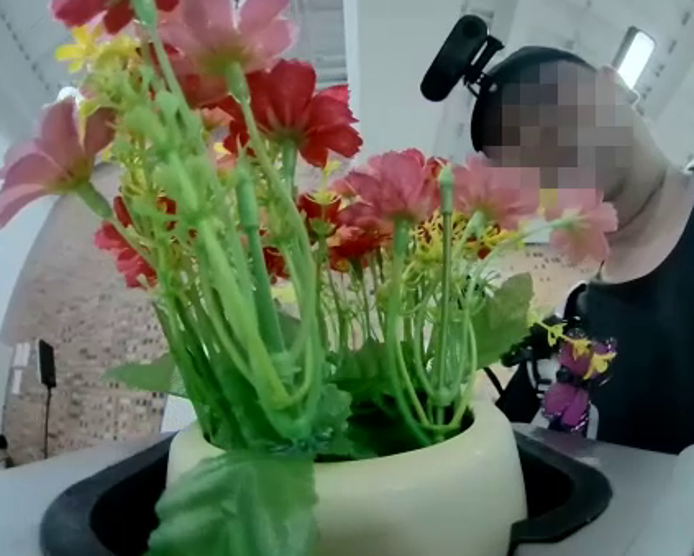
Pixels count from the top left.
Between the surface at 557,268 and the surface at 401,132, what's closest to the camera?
The surface at 401,132
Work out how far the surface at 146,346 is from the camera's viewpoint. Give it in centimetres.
Approx. 157 centimeters
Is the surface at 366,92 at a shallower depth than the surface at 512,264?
Yes
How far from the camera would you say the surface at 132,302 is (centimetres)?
Approx. 177 centimeters
